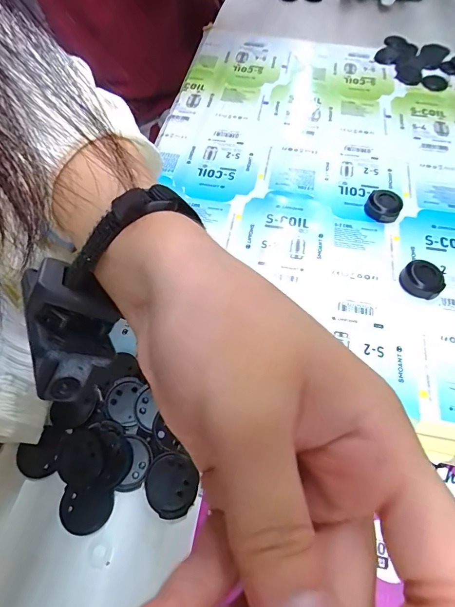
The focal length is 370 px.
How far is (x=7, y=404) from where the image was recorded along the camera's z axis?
0.189 meters

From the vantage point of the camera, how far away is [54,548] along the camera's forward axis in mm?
202

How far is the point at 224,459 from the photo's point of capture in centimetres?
7.9

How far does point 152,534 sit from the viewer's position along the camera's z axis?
0.206m

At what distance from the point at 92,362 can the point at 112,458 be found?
92 millimetres

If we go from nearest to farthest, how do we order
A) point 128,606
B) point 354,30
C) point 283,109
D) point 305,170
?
point 128,606 → point 305,170 → point 283,109 → point 354,30

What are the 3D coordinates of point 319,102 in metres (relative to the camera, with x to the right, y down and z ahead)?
(0.106, -0.232, 0.427)

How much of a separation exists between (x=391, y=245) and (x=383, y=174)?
9.1cm

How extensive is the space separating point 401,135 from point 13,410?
0.430m

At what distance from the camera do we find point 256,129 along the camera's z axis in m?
0.404

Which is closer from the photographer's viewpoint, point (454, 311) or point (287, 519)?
point (287, 519)

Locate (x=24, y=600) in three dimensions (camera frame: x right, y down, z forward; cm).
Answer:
(-10.4, 15.3, 19.1)

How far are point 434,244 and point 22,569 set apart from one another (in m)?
0.362

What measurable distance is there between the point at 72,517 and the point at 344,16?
2.337 feet

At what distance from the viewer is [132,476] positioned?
21.8 cm

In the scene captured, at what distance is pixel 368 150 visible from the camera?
37.8 centimetres

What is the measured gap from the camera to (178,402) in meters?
0.088

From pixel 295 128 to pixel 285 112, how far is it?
0.030 m

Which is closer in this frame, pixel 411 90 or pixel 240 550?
pixel 240 550

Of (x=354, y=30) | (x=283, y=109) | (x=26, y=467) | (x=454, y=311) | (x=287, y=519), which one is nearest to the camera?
(x=287, y=519)

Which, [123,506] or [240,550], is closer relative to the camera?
[240,550]

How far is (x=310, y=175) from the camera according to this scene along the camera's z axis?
36.5 cm

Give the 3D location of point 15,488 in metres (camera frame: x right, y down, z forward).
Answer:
(-0.124, 0.109, 0.218)
